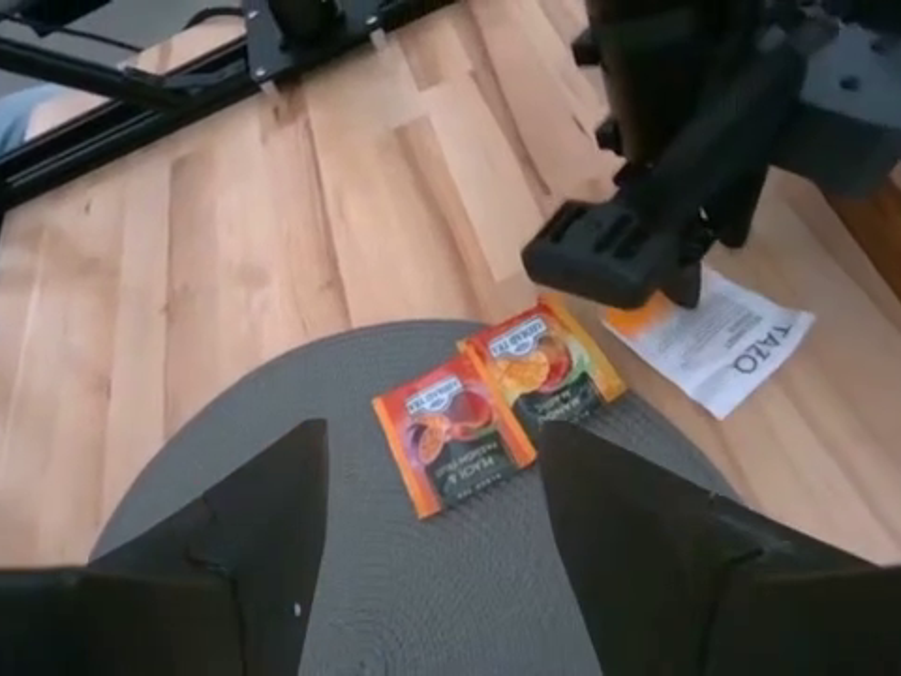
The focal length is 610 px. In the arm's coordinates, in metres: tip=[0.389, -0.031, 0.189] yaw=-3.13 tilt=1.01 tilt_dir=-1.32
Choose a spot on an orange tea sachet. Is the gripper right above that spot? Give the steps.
Orange tea sachet: at (460, 447)
Where the gripper would land: (565, 628)
Gap right in the image: about -0.038 m
Gap up in the image: about 0.085 m
Image right, in the arm's axes = (cos(yaw), sin(yaw)) = (cos(-3.13), sin(-3.13)) = (-1.000, -0.012)
Image up, in the arm's axes = (-sin(yaw), cos(yaw)) = (0.012, -1.000)
Move = gap right * image right + gap up * image up = -0.038 * (-1.000, -0.012) + 0.085 * (0.012, -1.000) = (0.039, -0.085) m
New position = tip + move = (0.389, -0.031) + (0.039, -0.085) = (0.428, -0.116) m
Distance to move = sqrt(0.039^2 + (-0.085)^2) = 0.094 m
Lined up (within 0.02 m)? 0.094 >= 0.02, so no
